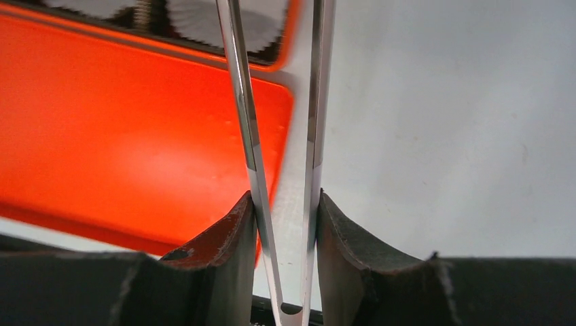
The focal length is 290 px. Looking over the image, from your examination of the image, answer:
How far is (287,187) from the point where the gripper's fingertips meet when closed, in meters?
0.143

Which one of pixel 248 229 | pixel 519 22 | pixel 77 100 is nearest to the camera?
pixel 248 229

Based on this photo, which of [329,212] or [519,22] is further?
[519,22]

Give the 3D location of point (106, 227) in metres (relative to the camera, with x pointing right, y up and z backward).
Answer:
(-0.202, -0.071, -0.319)

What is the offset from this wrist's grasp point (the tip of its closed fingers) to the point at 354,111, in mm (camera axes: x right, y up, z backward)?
(59, 64, -115)

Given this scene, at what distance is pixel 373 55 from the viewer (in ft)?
0.812

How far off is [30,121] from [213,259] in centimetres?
32.6

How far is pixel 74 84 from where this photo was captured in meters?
0.269

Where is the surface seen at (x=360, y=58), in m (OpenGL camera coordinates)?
(0.060, 0.089, -0.249)

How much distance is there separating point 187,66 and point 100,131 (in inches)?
4.40

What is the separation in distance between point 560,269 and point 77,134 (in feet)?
1.148

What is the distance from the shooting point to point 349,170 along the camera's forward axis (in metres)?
0.283

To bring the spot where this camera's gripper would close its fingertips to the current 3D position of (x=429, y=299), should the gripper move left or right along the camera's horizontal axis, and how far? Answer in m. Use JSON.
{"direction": "right", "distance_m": 0.018}

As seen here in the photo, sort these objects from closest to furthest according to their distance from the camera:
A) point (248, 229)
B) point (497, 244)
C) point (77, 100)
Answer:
point (248, 229), point (77, 100), point (497, 244)

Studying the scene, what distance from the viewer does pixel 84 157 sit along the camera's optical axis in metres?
0.293

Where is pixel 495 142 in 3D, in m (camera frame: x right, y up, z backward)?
(0.187, 0.018, -0.265)

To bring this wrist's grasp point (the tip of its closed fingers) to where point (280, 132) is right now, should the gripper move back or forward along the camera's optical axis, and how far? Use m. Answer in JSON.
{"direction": "forward", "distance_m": 0.122}

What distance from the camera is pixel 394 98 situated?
0.258 meters

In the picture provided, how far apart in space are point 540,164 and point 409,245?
142 mm

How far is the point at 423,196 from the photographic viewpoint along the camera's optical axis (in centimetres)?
28.7

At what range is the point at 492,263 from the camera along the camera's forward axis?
3.4 centimetres

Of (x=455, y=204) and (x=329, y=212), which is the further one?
(x=455, y=204)

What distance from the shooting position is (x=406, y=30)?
0.240 metres

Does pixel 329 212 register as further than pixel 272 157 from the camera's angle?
No

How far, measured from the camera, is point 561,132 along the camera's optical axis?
0.848 ft

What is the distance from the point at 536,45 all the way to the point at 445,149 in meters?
0.107

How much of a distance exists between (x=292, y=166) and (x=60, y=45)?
235mm
